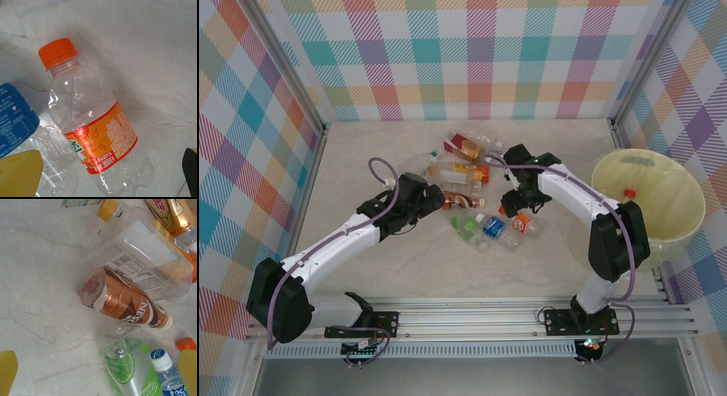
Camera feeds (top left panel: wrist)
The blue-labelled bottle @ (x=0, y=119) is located 88 mm from the end effector's fingertips.
